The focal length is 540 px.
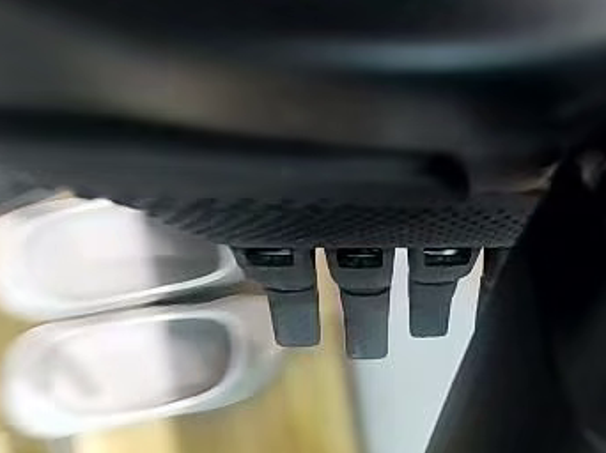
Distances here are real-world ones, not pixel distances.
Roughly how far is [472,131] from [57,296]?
41.2 centimetres

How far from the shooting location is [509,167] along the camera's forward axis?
6.1 cm

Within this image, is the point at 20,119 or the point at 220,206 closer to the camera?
the point at 20,119

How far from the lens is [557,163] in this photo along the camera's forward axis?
2.29 inches

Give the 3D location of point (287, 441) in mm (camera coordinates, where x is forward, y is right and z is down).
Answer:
(581, -18, 236)

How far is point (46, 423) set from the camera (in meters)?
0.412

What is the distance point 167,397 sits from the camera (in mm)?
461

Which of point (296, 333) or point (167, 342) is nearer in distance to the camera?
point (296, 333)

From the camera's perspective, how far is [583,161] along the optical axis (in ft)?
0.185

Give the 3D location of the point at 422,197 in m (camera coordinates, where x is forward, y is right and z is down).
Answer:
(0.071, 0.016, -0.004)

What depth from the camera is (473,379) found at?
0.206 feet

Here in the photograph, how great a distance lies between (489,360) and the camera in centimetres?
6.0

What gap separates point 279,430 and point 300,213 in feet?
1.776

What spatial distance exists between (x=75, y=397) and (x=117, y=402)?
2.9cm

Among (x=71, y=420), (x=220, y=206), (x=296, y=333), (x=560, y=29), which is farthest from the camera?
(x=71, y=420)

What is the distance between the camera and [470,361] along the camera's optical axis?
65mm

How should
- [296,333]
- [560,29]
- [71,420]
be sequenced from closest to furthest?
[560,29]
[296,333]
[71,420]

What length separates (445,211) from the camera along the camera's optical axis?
7.9cm

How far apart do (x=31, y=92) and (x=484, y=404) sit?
0.185ft

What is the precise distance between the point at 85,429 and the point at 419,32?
448mm

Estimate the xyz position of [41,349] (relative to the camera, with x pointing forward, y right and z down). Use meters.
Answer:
(0.422, -0.182, 0.090)

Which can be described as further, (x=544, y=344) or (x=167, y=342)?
(x=167, y=342)

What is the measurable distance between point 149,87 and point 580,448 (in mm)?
54
